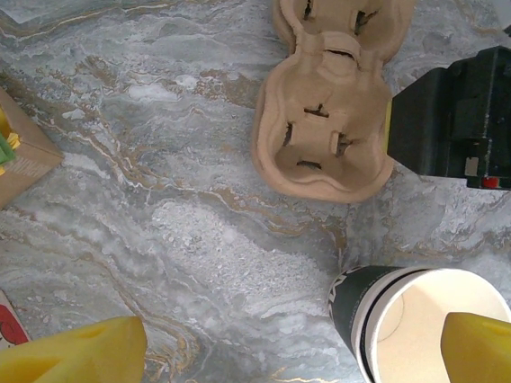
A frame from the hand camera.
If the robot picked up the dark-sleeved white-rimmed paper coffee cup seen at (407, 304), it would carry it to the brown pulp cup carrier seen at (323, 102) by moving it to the left in the frame.
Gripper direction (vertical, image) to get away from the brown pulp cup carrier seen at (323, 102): down.
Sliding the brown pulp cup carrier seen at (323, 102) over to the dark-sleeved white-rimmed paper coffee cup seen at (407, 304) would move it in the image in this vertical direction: down.
